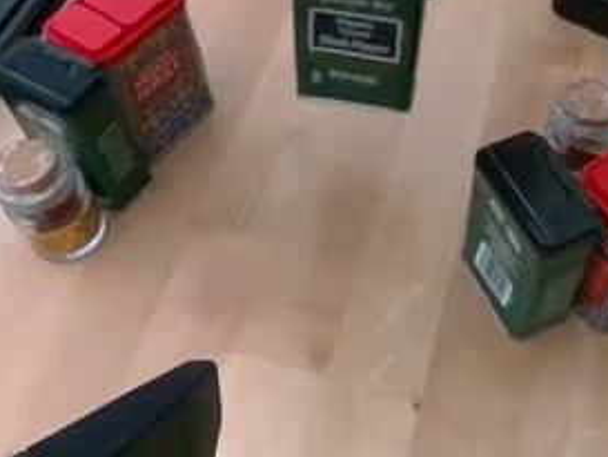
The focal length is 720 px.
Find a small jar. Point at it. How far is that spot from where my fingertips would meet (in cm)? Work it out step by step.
Where the fingertips would meet: pixel (424, 403), depth ≈ 11.0 cm
Small jar: pixel (36, 183), depth ≈ 34.0 cm
Forward = object depth - fingertip depth = 34.0 - 11.0 = 23.0 cm
Right of the fingertips ≈ -16.2 cm
Down from the fingertips ≈ -6.3 cm
Distance = sqrt(forward^2 + right^2 + down^2) = sqrt(23.0^2 + (-16.2)^2 + (-6.3)^2) = 28.8 cm
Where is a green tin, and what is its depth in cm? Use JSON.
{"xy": [533, 221], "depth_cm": 28.5}
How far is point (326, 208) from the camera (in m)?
0.393
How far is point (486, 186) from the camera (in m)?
0.304
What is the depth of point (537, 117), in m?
0.419
